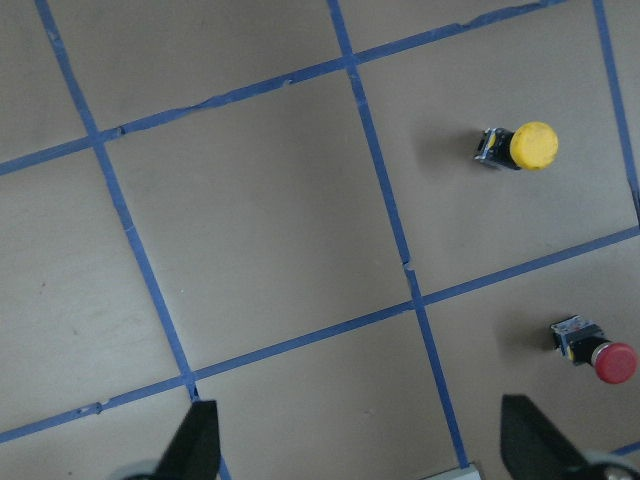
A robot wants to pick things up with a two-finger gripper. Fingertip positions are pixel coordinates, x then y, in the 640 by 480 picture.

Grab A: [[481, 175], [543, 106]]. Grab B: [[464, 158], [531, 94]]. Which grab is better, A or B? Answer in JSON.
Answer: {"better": "A", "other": "slips"}

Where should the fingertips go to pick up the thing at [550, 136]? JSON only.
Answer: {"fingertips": [[516, 180], [520, 111]]}

